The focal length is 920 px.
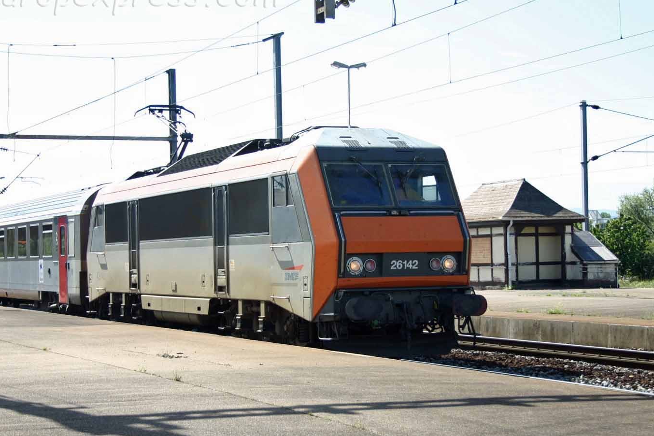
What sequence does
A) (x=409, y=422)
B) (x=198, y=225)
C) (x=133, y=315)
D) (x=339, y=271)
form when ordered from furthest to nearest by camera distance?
1. (x=133, y=315)
2. (x=198, y=225)
3. (x=339, y=271)
4. (x=409, y=422)

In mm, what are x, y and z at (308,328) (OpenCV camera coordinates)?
(-281, 1661, 13807)

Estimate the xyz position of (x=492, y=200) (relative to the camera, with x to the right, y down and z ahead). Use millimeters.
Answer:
(7479, -782, 41531)

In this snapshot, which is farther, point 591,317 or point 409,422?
point 591,317

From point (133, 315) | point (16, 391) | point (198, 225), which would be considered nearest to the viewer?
point (16, 391)

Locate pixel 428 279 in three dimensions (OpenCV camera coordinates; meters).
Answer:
(1.49, 0.91, 13.49)

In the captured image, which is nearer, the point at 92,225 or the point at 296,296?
the point at 296,296

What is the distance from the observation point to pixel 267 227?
14159 millimetres

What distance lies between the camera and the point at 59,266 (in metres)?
23.6

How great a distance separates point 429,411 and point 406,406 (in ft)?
1.04

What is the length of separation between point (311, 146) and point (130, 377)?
492 cm

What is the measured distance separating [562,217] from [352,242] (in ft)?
93.6

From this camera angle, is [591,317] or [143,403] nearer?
[143,403]

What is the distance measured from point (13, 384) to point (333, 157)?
19.3ft

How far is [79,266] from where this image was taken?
22.3 m

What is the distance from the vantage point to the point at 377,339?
44.1 feet

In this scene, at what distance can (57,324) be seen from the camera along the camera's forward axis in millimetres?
18076

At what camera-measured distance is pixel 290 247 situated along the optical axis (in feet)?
44.3

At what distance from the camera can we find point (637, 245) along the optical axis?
2032 inches

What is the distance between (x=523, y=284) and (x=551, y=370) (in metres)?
26.2

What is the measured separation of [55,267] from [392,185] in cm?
1318

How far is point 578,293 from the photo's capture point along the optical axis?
31.7 metres

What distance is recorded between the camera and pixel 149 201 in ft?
60.0
